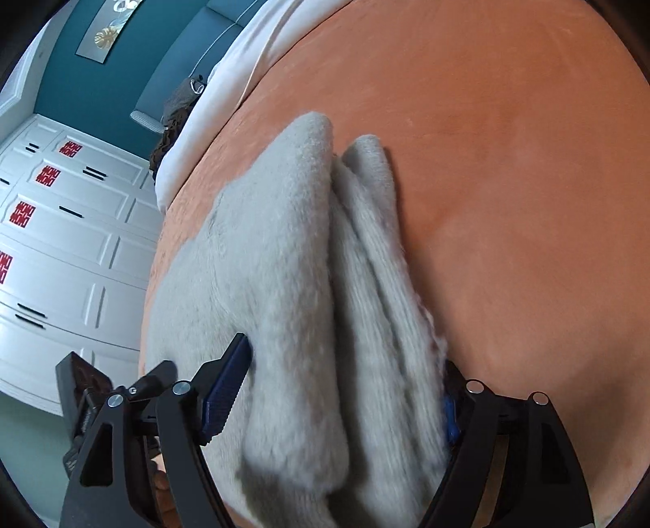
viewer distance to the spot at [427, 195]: 12.1 cm
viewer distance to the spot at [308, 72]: 34.6 cm
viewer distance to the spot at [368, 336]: 9.2 cm
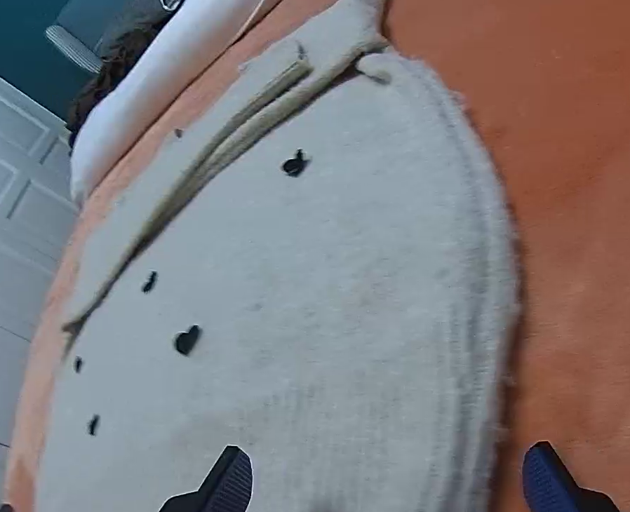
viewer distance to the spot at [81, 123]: 115.9 cm
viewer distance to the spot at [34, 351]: 71.6 cm
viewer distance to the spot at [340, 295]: 17.7 cm
